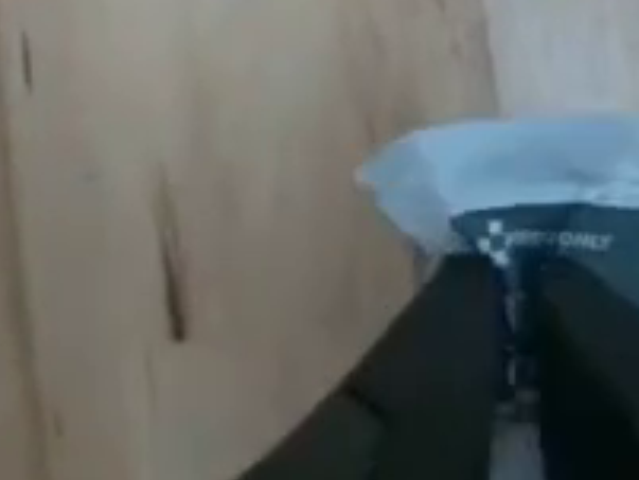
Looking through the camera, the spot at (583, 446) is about 8.6 cm away.
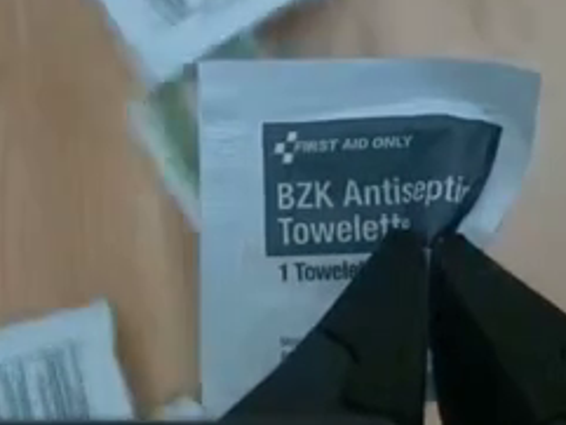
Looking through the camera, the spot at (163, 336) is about 16.7 cm away.
